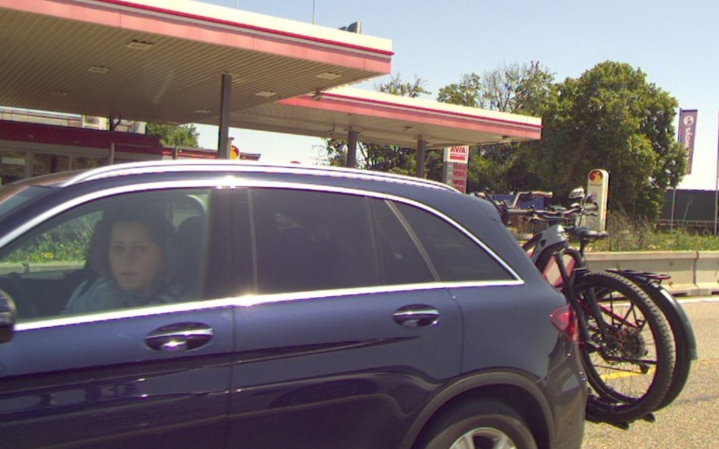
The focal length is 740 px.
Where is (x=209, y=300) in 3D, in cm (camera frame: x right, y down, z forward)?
(-45, 22, 222)

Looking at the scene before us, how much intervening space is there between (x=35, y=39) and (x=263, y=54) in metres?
5.24

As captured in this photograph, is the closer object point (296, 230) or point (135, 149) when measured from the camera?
point (296, 230)

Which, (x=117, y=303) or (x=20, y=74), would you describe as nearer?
(x=117, y=303)

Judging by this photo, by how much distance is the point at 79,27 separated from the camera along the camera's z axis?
1534cm

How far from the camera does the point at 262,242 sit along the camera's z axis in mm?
3179

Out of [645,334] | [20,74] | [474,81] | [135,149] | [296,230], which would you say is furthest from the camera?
[474,81]

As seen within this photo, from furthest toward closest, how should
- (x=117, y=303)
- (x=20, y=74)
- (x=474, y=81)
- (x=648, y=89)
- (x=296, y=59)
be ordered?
(x=474, y=81) → (x=648, y=89) → (x=20, y=74) → (x=296, y=59) → (x=117, y=303)

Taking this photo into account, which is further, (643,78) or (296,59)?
(643,78)

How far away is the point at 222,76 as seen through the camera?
1936cm

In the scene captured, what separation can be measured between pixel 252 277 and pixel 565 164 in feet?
159

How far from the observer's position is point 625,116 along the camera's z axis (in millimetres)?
45168

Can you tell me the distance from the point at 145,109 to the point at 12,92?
485 cm

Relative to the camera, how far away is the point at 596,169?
139 ft

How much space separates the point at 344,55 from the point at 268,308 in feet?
50.5

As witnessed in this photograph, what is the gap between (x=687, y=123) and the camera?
49.3 metres

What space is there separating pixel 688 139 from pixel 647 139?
3.27 m

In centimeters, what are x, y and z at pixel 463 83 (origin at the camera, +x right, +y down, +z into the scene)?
(929, -1228, 6807)

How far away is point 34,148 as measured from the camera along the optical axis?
27.2 metres

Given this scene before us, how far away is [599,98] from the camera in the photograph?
154 ft

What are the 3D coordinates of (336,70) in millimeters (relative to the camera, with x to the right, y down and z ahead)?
(-634, -3780, 18980)

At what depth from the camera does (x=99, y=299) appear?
231 cm

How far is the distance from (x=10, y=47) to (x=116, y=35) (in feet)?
11.5
